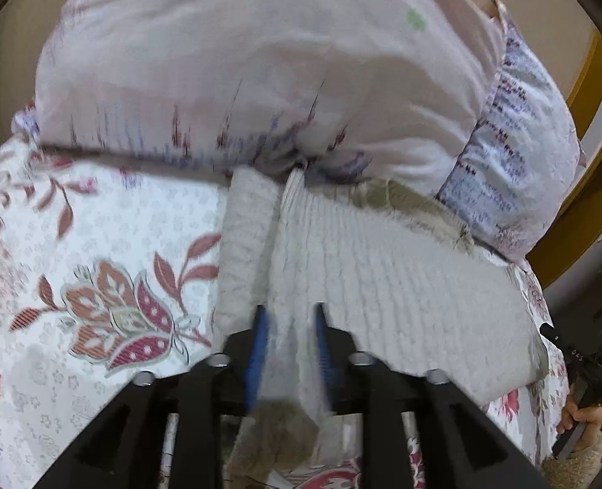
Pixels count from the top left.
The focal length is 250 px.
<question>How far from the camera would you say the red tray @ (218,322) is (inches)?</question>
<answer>I can't tell, because I don't see any red tray.</answer>
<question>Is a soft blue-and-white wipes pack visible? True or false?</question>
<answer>False.</answer>
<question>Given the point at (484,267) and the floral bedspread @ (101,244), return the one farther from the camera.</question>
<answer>Probably the point at (484,267).</answer>
